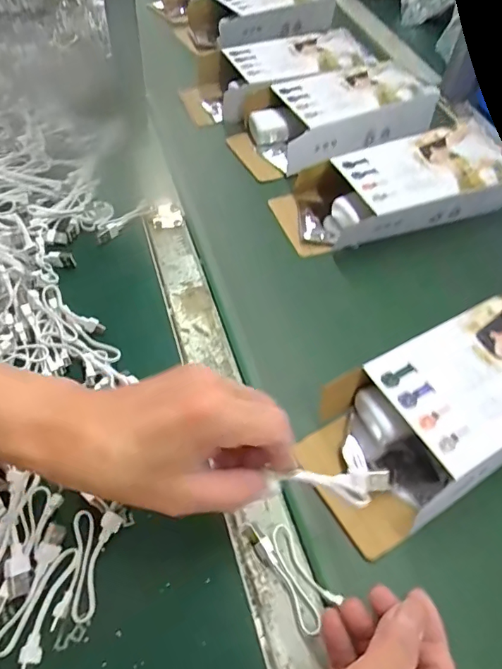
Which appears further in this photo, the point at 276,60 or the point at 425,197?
the point at 276,60

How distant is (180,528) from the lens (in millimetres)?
318

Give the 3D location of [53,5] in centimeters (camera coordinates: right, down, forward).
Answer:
(-22.5, -37.5, 53.3)

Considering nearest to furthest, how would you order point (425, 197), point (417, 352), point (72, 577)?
point (72, 577) → point (417, 352) → point (425, 197)

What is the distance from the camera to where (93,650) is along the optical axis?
274mm

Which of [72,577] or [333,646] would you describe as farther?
[72,577]

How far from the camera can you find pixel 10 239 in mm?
433

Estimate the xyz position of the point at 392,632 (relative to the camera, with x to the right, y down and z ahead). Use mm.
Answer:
(73, 155, 245)

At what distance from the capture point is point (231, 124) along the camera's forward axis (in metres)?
0.604

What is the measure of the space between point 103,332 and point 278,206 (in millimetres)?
247

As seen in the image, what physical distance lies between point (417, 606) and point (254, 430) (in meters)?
0.139

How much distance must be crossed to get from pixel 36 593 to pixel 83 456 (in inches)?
5.22

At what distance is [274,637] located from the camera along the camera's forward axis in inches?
11.34

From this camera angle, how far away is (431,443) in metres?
0.319

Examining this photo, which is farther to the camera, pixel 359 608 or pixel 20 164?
pixel 20 164

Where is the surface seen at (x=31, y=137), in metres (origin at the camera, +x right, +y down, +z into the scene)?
(-0.232, -0.209, 0.495)

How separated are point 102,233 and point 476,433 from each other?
367 millimetres

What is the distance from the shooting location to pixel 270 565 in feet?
1.015

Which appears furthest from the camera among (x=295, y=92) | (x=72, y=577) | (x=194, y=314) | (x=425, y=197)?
(x=295, y=92)

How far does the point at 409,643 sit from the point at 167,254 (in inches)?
14.45

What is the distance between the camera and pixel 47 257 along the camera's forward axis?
1.411ft

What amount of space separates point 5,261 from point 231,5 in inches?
21.91

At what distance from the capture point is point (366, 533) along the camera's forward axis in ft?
1.074
